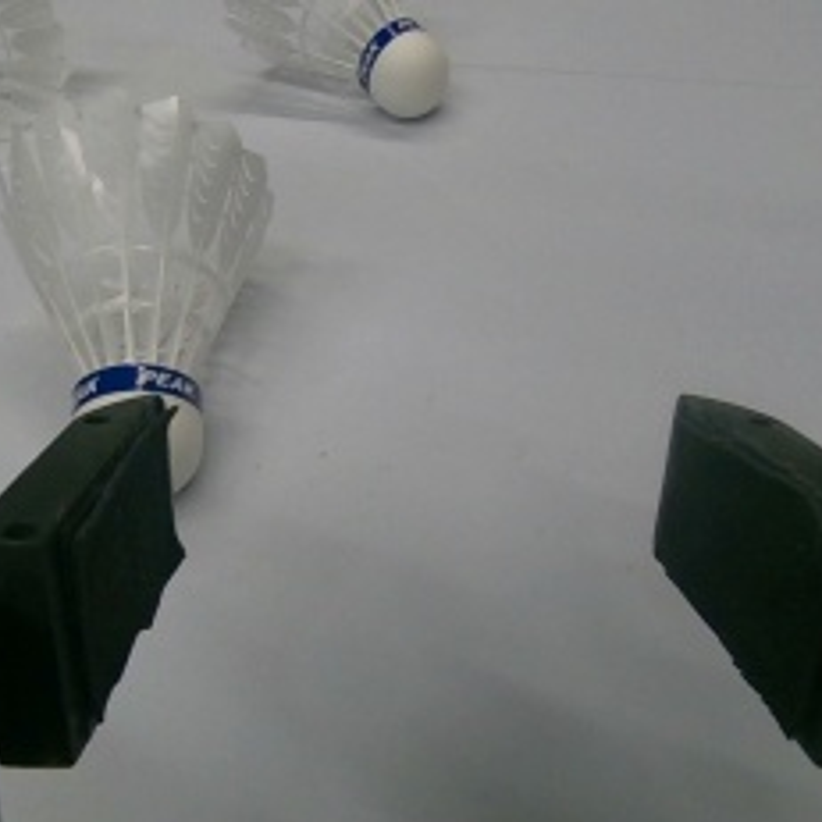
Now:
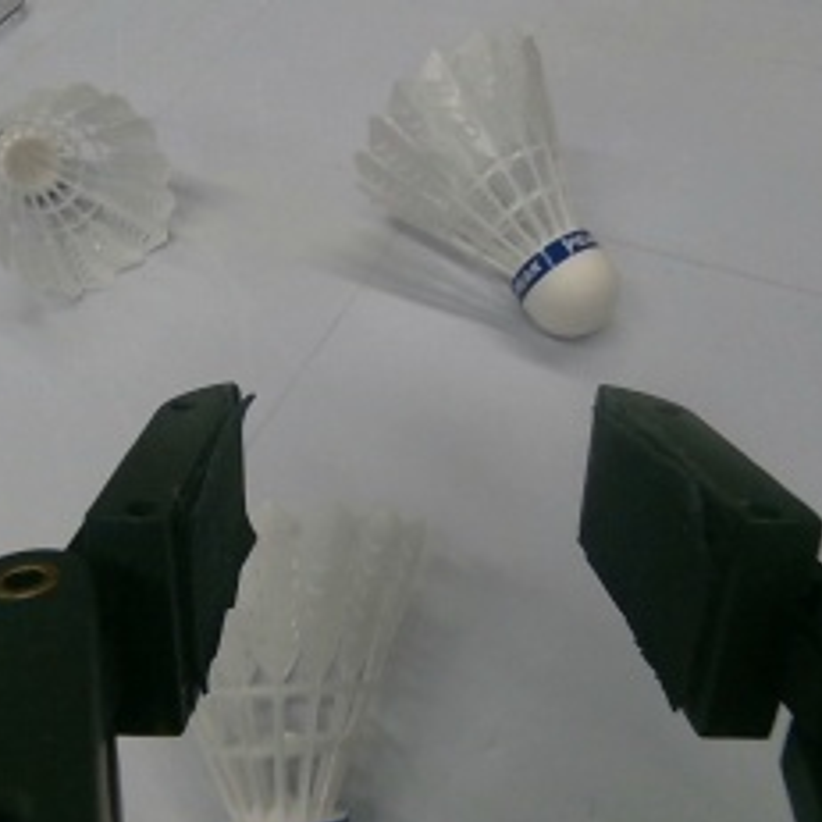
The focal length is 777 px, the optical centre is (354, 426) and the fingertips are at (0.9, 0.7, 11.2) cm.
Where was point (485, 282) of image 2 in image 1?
[343, 100]
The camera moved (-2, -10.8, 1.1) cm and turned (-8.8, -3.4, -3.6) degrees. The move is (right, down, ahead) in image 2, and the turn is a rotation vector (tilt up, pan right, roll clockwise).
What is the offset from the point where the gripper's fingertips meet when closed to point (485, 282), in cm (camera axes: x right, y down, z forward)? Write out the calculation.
In image 1: (343, 100)
Lens distortion: small
Corrected for the turn = (343, 100) rotated by (8.8, 3.4, 3.6) degrees = (416, -51)
Parallax in y = -51 − 282 = -333 px
Pixels from centre = -51 − 426 = -477 px
Depth = (focal length × move down − pixels from centre × move ahead) ÷ parallax = (777 × (-10.8) − (-477) × 1.1) ÷ (-333) = (-8391.6 − (-524.7)) ÷ (-333) = -7866.9 ÷ (-333) = 23.6 cm
Right of the camera = (x − centre x) × depth ÷ focal length = (485 − 354) × 23.6 ÷ 777 = 4.0 cm
Down from the camera = (y − centre y) × depth ÷ focal length = (282 − 426) × 23.6 ÷ 777 = -4.4 cm
From the fingertips = (right, down, depth) − fingertips = (4.0, -4.4, 23.6) − (0.9, 0.7, 11.2) = (3.1, -5.1, 12.4) cm
Would closing now pinch that exact spot? no
